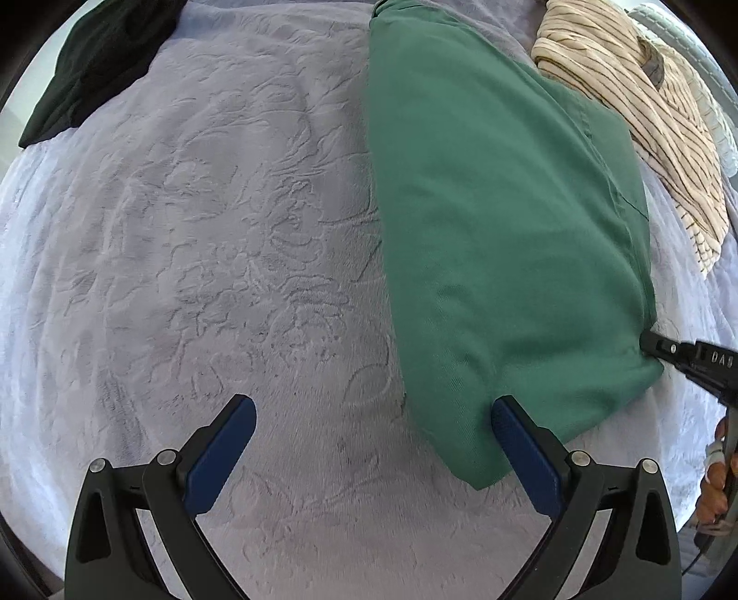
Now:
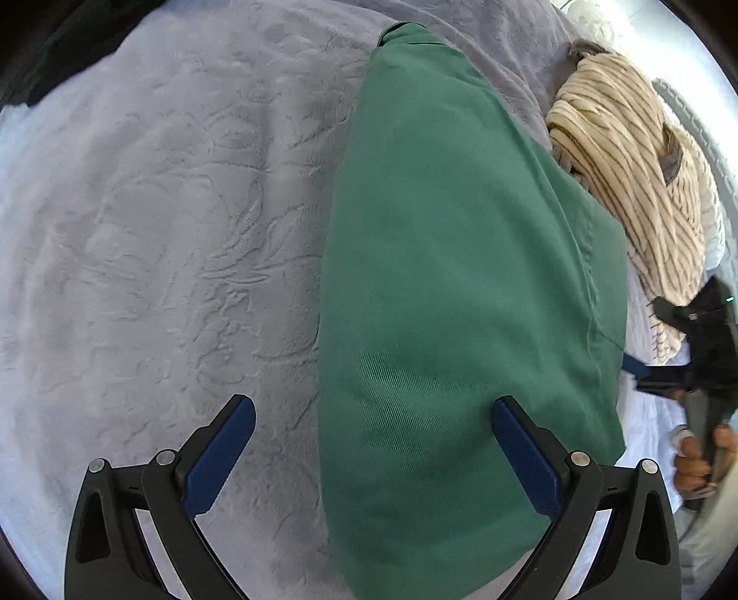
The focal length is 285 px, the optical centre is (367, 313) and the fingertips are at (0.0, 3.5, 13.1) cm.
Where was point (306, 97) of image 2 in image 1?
[325, 65]
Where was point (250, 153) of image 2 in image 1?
[293, 102]
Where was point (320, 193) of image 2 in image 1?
[352, 116]
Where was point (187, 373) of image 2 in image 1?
[261, 241]
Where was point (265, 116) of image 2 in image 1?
[297, 82]
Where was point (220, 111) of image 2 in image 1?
[261, 83]
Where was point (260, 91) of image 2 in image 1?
[288, 69]
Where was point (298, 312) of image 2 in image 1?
[351, 189]
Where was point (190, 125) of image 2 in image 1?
[240, 95]
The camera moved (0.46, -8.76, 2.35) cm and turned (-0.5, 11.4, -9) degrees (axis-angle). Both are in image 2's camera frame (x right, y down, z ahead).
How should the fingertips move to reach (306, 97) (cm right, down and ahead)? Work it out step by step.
Match in image 1: (325, 65)
Lens distortion: too large to triangulate
Estimated depth: about 15.6 cm
Right of the camera: about -4.3 cm
Down from the camera: about -15.3 cm
From the fingertips = (right, down, depth) - fingertips = (-4.3, -15.3, 15.6) - (0.0, 3.5, 13.1) = (-4.3, -18.8, 2.5) cm
Would the fingertips close on that exact spot? no
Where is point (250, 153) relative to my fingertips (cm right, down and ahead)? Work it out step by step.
Match in image 1: (293, 102)
Lens distortion: too large to triangulate
Estimated depth: about 14.3 cm
Right of the camera: about -7.1 cm
Down from the camera: about -9.7 cm
From the fingertips = (right, down, depth) - fingertips = (-7.1, -9.7, 14.3) - (0.0, 3.5, 13.1) = (-7.1, -13.2, 1.2) cm
Would the fingertips close on that exact spot? no
